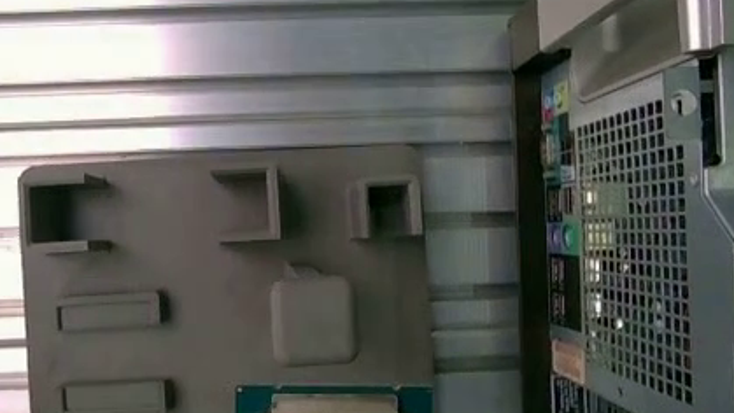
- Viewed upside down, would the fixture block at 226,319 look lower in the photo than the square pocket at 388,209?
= no
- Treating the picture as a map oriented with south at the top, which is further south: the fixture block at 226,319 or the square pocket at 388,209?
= the square pocket
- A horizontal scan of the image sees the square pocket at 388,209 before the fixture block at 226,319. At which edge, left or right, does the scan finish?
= left
